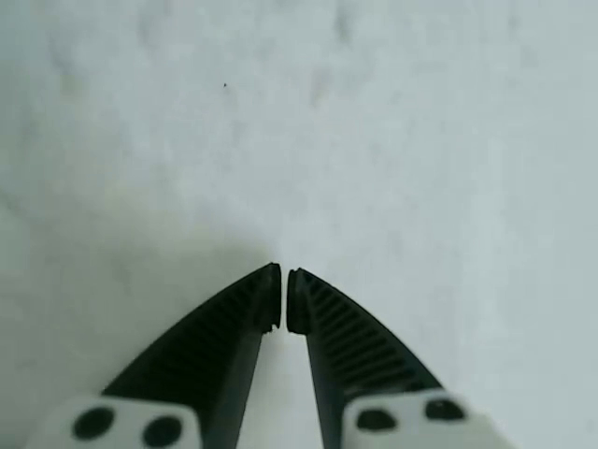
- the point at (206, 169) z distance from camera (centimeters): 14
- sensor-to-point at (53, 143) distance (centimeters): 14
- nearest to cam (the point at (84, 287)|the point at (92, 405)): point at (92, 405)
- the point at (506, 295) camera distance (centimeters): 15
